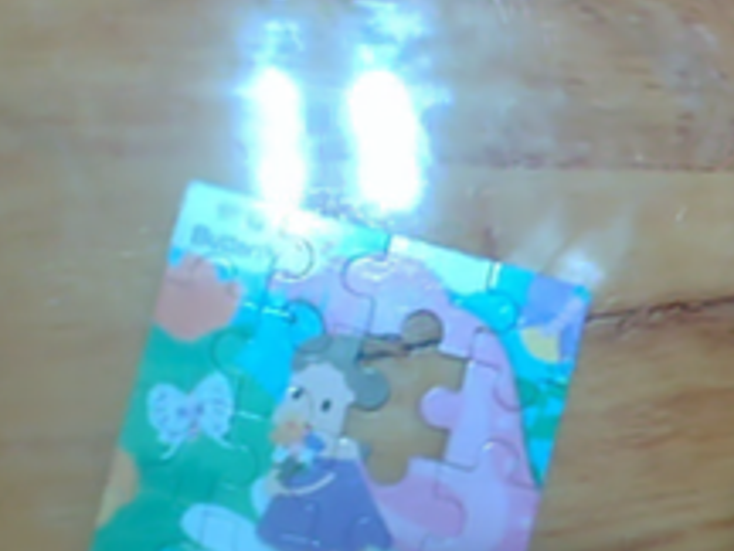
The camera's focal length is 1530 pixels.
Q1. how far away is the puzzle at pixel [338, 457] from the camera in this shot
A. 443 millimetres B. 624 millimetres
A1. A.

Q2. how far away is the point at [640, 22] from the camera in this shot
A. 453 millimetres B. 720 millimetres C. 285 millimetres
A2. A.

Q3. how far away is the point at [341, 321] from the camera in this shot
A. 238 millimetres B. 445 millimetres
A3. B.

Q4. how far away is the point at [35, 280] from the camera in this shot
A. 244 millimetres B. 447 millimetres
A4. B.

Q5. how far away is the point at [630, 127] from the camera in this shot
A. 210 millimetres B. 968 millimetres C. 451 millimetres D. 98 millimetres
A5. C.

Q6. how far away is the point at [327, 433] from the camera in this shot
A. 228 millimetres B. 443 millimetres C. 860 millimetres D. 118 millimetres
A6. B.

